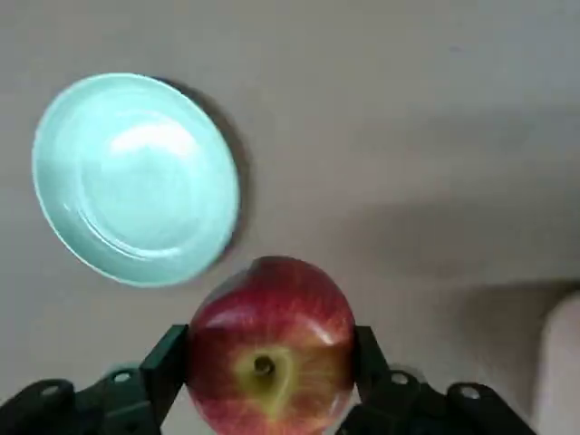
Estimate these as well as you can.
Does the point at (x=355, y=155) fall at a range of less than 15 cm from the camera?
No.
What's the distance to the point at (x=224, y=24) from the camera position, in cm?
30.1 cm.
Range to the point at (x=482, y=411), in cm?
8.7 cm.
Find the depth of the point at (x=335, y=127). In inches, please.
12.3 in.
